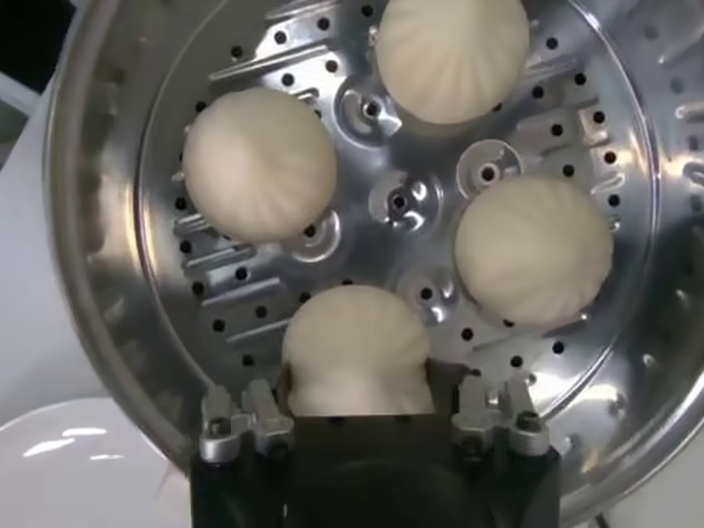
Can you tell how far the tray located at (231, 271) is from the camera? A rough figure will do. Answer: About 26 cm from the camera.
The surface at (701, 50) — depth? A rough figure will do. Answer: It's about 21 cm away.
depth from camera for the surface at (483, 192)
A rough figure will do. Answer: The surface at (483, 192) sits about 24 cm away.
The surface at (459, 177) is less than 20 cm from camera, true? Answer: Nope.
